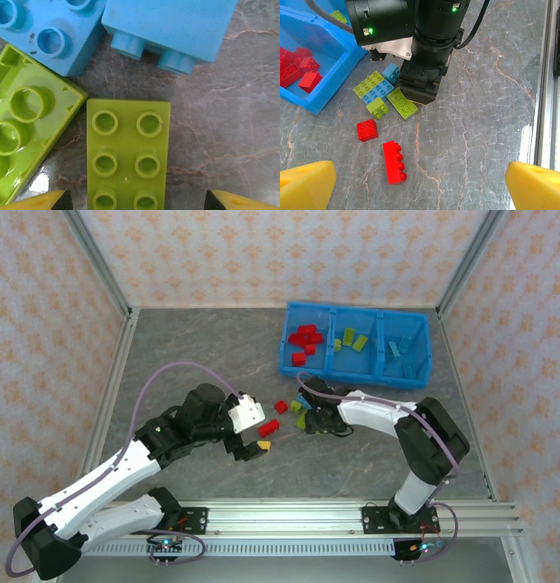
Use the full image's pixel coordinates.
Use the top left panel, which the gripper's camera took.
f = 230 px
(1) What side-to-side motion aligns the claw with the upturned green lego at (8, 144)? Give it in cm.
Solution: Left: 5.1 centimeters
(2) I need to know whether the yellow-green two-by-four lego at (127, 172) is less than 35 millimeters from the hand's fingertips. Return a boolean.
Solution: True
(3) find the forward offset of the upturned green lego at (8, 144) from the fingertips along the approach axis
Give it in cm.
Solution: Roughly 0.6 centimeters
